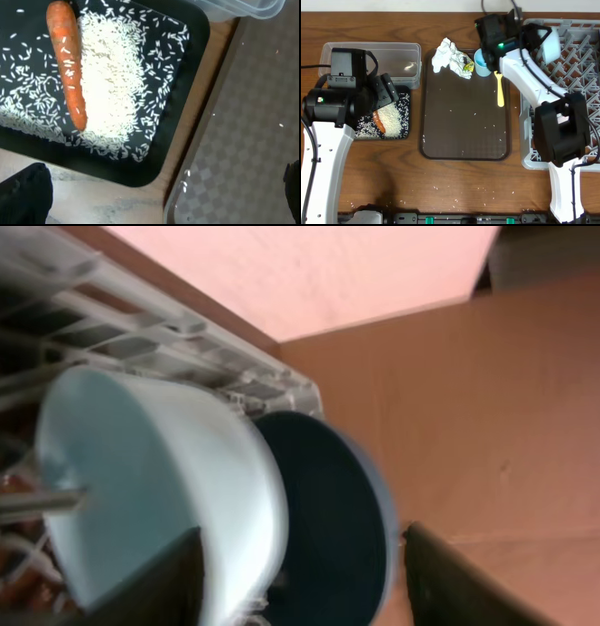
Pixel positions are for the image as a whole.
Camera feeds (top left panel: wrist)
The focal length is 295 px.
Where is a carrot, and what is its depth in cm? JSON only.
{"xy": [66, 65], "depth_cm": 28.0}
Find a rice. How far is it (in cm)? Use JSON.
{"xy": [115, 73], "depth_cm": 30.8}
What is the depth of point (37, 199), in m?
0.086
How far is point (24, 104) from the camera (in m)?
0.293
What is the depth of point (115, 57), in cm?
30.8
